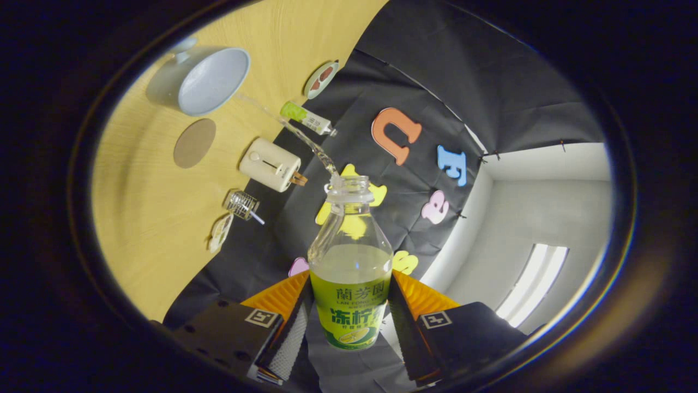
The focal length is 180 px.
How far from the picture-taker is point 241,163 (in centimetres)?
42.0

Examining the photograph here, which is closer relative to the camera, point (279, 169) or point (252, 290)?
point (279, 169)

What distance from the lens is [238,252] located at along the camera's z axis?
0.661 metres

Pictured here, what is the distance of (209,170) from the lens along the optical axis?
30.2 cm

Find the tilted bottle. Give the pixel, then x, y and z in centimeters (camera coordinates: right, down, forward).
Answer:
(351, 273), at (-0.2, 5.1, 9.7)

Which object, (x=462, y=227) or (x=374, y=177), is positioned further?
(x=462, y=227)

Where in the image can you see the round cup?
(210, 81)

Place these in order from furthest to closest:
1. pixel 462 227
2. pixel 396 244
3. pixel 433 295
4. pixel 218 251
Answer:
pixel 462 227, pixel 396 244, pixel 218 251, pixel 433 295

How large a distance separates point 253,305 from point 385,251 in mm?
95

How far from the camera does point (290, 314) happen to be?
7.3 centimetres

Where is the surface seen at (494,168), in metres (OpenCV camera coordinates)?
(1.297, -0.332, 1.199)

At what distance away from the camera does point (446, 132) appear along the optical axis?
3.093 ft

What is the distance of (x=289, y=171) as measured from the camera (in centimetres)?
43.8

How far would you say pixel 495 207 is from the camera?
1261 millimetres

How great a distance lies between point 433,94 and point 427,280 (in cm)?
159.0

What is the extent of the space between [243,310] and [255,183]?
69.6 centimetres

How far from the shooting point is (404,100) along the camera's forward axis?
78.5 centimetres

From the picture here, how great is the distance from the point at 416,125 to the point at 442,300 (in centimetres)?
98.7

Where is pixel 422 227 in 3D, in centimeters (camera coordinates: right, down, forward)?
(41.8, 19.3, 100.8)
